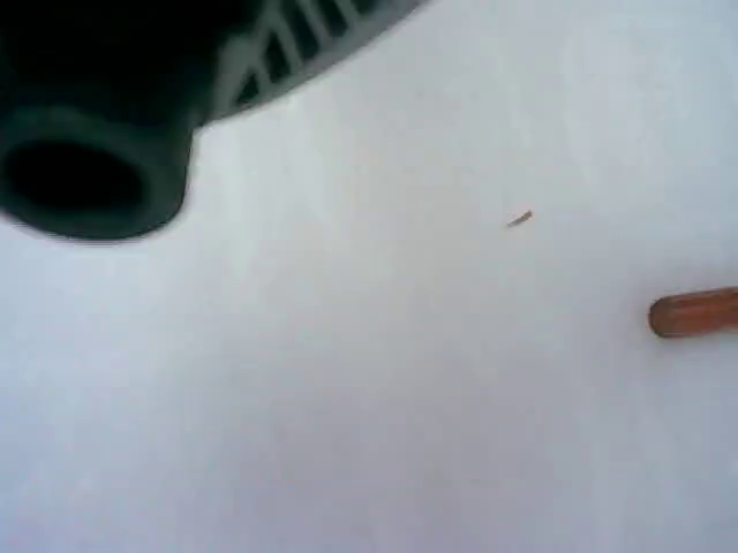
Guess how far the spot at pixel (407,33) is from the lens.
(A) 0.69m
(B) 0.39m
(C) 0.22m
C
If I'm looking through this camera, how far away is the spot at pixel (687,313)?
(A) 0.74m
(B) 0.21m
(C) 0.39m
(D) 1.38m
B
What depth would a depth sensor at the camera report for the spot at pixel (701,341)?
(A) 0.21m
(B) 0.34m
(C) 0.14m
A
Compute the depth of the spot at pixel (691,292) in camera coordinates.
(A) 0.21m
(B) 0.52m
(C) 0.82m
(D) 0.33m
A
